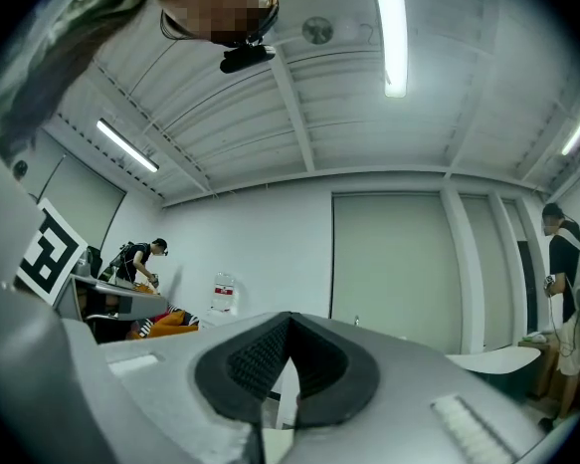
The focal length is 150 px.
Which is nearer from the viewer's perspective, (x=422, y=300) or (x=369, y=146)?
(x=422, y=300)

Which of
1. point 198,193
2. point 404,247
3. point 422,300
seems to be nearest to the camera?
point 422,300

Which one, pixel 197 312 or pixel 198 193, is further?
pixel 198 193

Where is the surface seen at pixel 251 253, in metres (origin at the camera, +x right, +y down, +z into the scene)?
(-0.475, 0.260, 1.788)

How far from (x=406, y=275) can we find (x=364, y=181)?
3.948ft

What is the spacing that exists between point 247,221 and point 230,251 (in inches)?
18.16

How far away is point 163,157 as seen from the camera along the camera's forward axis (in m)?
1.816

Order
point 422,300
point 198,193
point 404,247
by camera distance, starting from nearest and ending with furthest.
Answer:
point 422,300 < point 404,247 < point 198,193

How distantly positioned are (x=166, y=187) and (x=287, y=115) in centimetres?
278.1

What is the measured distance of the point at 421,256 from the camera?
1321 millimetres

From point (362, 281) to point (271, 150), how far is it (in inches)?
72.47

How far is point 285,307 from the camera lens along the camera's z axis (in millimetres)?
1425

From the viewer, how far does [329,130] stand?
1429mm

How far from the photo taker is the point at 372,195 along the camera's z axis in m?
1.779

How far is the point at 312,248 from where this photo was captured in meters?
1.603

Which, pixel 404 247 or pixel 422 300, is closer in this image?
pixel 422 300

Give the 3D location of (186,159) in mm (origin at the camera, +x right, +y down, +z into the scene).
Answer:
(-1536, -1091, 1879)

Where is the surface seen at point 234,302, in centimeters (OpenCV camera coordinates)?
(-64.1, 79.8, 155.7)

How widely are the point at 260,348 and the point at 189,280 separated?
8.022 feet

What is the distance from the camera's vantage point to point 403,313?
3.805ft

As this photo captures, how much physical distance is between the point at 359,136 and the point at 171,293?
3383mm

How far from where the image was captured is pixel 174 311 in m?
1.655

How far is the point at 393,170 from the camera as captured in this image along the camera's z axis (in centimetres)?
167.2
